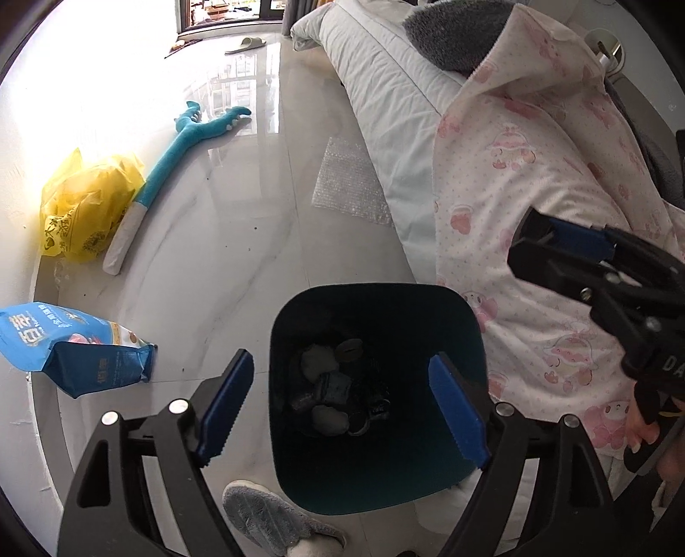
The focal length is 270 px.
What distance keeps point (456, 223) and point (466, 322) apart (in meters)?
0.112

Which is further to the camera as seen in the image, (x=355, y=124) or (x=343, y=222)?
(x=355, y=124)

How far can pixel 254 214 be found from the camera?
1.907 ft

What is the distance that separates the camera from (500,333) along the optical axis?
231 mm

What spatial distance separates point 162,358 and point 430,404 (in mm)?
499

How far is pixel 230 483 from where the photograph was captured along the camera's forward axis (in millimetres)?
350

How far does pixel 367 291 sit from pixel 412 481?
21.6cm

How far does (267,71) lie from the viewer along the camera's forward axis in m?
0.866

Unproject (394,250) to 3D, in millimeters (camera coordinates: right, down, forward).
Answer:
(123, -67, 614)

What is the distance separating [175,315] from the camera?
0.460m

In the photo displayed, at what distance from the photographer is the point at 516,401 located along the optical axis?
0.199m

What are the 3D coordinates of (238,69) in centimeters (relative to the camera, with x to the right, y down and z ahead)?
(-47.0, -95.7, 85.1)

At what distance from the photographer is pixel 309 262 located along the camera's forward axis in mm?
563

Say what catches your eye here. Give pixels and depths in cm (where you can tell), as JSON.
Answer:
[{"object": "dark bin", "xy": [450, 326], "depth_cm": 29.5}, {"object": "pale tiled floor", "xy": [239, 257], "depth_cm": 53.5}, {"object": "crumpled yellow plastic bag", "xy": [84, 205]}, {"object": "pink-patterned blanket", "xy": [536, 192], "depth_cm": 19.0}, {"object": "long teal plush toy", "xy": [188, 136], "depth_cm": 59.1}, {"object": "grey slipper", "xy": [273, 519]}]

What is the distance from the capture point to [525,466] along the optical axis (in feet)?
0.511

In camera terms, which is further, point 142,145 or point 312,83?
point 312,83

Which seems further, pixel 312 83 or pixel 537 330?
pixel 312 83

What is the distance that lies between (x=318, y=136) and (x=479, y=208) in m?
0.639
